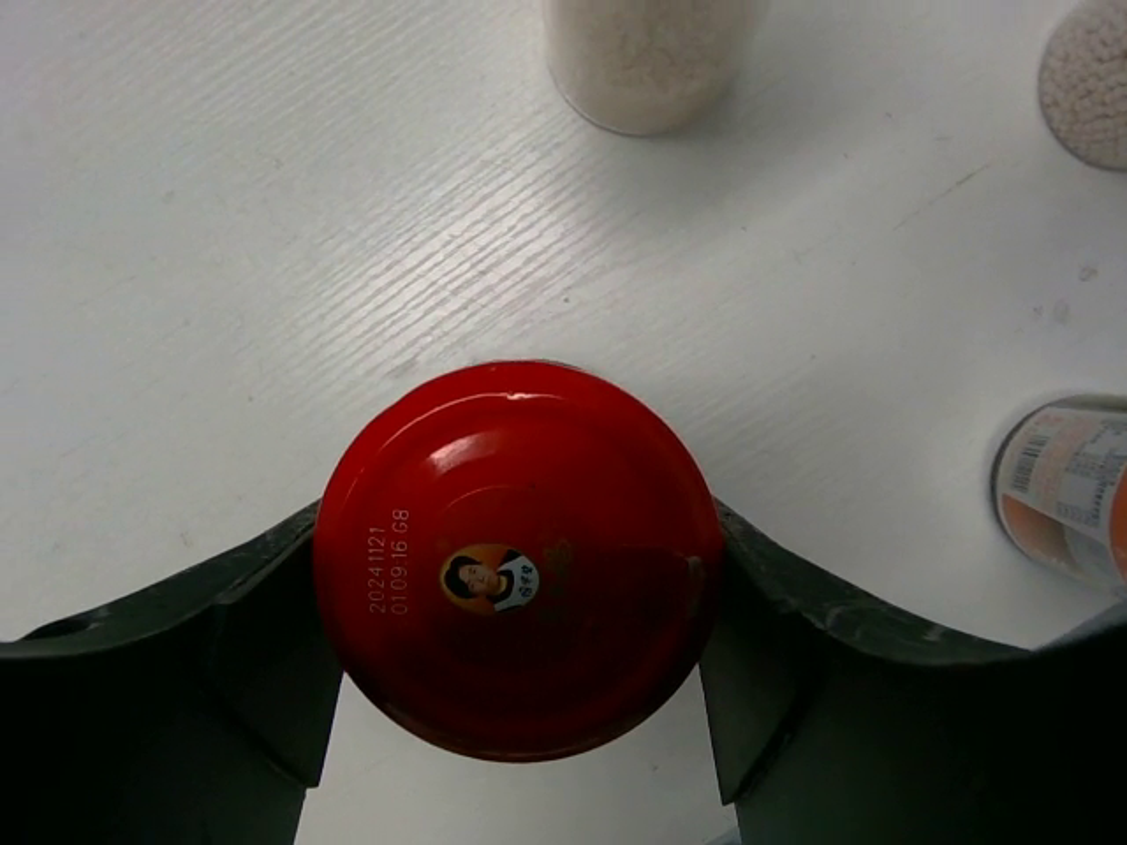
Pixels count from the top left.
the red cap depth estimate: 10.4 cm
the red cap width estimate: 6.4 cm
